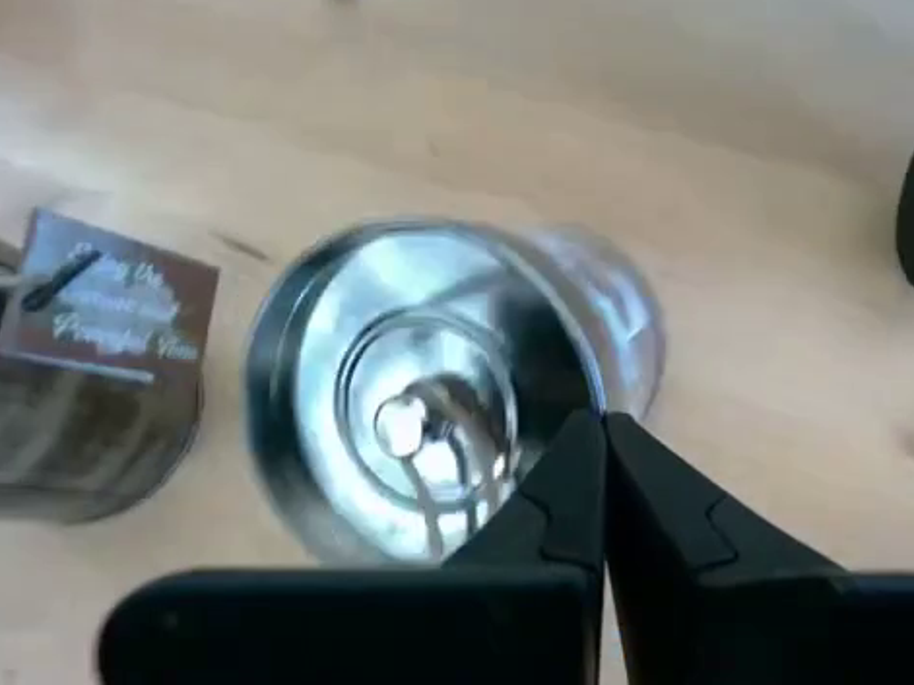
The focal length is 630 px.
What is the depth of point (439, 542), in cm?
12.7
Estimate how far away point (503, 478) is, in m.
0.125
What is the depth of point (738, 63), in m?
0.252
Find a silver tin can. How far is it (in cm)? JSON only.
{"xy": [447, 332], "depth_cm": 12.8}
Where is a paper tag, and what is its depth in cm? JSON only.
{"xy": [119, 326], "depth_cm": 16.7}
